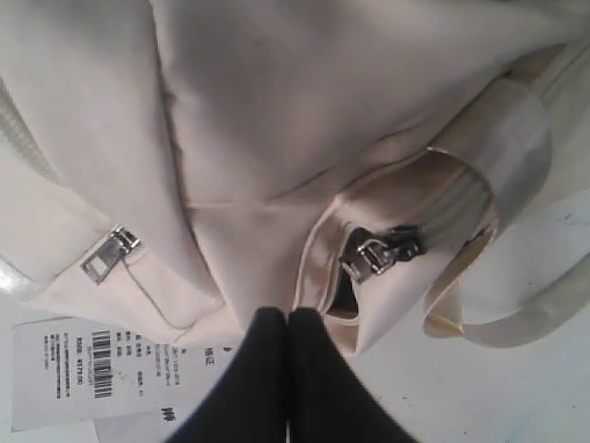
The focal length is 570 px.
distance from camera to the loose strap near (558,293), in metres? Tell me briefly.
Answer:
Estimated at 0.314 m.
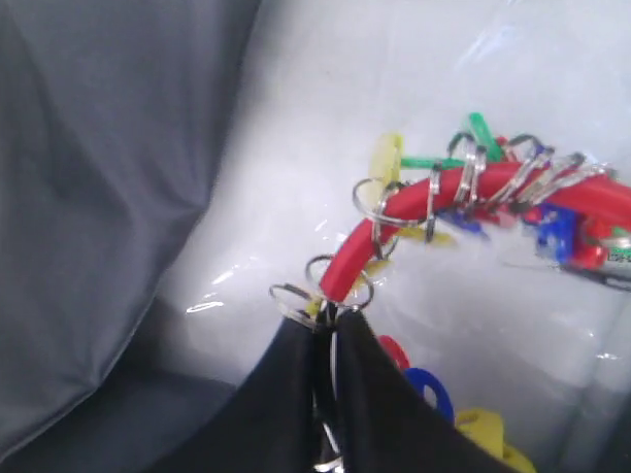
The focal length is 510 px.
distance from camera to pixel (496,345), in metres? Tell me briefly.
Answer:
Estimated at 0.190 m.
